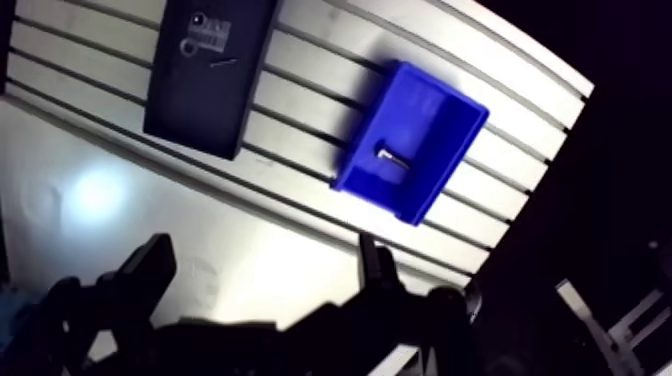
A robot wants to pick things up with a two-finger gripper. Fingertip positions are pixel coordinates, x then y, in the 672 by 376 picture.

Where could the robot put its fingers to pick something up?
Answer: [[360, 111], [382, 123]]

